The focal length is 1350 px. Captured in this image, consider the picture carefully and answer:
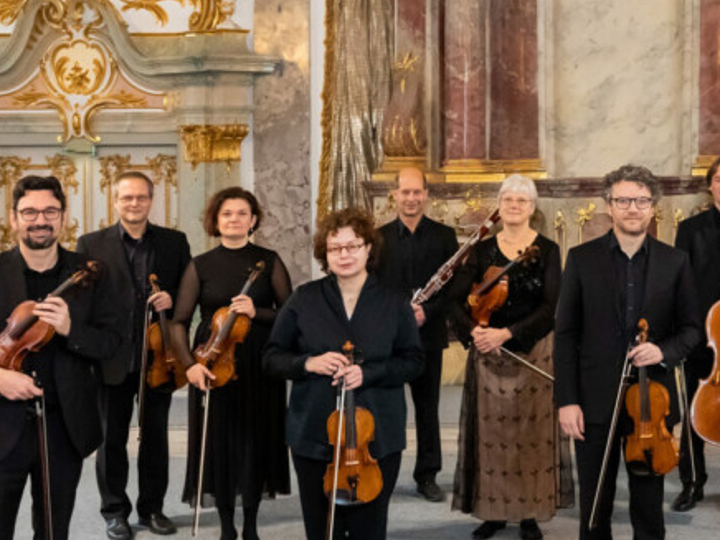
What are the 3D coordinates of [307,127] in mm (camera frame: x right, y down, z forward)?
(-325, -934, 9032)

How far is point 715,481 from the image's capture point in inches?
248

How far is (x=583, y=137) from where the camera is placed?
31.0 ft

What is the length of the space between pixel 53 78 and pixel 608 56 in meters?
3.70

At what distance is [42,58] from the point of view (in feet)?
30.1

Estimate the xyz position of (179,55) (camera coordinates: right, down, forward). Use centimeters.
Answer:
(-114, -139, 901)

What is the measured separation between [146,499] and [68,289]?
203cm

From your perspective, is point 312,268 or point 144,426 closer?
point 144,426

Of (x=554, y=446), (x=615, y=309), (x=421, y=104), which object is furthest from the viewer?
(x=421, y=104)

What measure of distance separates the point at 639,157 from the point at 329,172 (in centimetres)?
219

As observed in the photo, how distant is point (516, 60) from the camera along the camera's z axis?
365 inches

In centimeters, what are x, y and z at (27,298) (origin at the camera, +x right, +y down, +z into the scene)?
(-93, 8, 413)

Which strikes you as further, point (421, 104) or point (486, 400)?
point (421, 104)

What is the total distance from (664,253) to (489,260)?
4.44 ft

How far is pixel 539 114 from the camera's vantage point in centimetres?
933

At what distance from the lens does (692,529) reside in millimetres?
5488

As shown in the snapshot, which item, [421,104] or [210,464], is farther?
[421,104]

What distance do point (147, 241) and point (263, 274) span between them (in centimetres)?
62

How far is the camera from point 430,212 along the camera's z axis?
9028 millimetres

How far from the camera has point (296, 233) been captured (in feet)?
30.0

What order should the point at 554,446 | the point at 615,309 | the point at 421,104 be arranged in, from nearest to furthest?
the point at 615,309
the point at 554,446
the point at 421,104

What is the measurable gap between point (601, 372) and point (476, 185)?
16.5 feet

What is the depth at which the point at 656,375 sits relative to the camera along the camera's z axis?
4164 mm
